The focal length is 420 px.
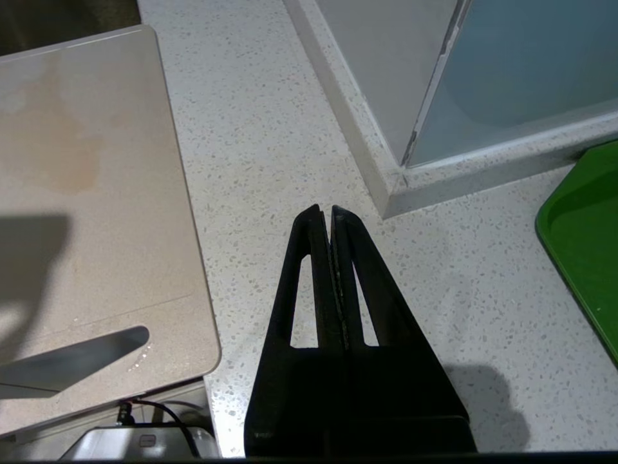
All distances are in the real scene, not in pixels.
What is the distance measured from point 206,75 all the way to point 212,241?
7.59 inches

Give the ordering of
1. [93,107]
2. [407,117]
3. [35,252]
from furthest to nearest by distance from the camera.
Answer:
1. [93,107]
2. [35,252]
3. [407,117]

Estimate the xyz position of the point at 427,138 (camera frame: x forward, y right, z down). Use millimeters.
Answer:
(301, 84, -67)

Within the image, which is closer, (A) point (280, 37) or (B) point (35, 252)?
(B) point (35, 252)

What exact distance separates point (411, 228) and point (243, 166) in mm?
163

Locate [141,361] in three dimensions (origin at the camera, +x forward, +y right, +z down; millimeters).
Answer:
(312, -129, 100)

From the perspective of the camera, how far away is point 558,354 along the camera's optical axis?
0.32m

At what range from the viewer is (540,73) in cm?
27.5

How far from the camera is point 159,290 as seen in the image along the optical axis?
336 millimetres

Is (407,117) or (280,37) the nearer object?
(407,117)

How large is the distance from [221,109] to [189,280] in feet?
0.59

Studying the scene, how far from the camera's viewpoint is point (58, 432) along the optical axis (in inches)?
11.78

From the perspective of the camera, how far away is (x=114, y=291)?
1.097 ft

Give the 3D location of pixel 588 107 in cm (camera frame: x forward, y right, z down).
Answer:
(33.8, 22.2, -9.9)

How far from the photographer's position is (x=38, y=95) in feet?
1.37

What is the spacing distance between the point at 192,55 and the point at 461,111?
30.4cm

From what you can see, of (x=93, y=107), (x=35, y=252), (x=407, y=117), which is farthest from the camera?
(x=93, y=107)

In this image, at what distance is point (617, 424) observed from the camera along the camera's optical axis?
300 mm

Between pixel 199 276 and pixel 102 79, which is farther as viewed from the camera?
pixel 102 79

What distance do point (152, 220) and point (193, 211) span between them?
0.119ft

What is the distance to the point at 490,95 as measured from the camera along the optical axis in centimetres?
27.8

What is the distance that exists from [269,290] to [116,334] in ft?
0.41

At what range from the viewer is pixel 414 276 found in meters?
0.34
